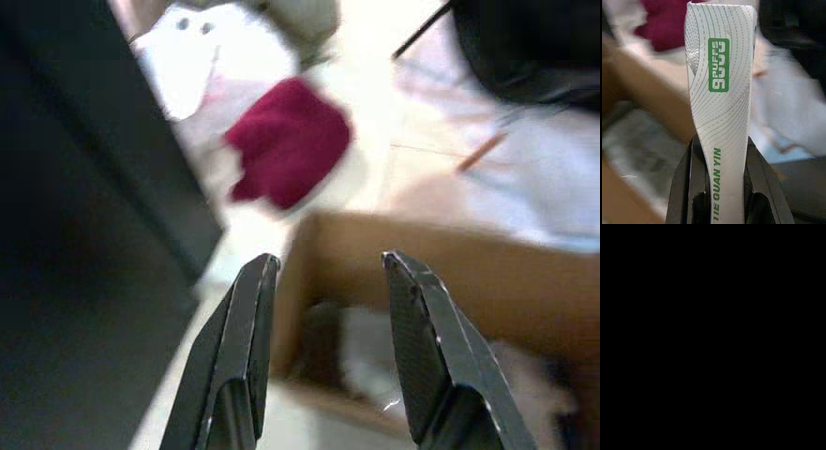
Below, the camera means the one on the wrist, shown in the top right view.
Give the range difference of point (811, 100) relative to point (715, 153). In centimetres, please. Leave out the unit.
40.0
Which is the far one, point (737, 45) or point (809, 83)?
point (809, 83)
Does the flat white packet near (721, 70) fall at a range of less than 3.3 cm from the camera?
no
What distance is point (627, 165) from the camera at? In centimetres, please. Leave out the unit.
47.5
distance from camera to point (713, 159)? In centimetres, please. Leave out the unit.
6.9
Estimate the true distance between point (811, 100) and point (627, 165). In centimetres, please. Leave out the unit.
48.7
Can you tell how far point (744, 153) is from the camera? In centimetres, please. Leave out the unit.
6.8
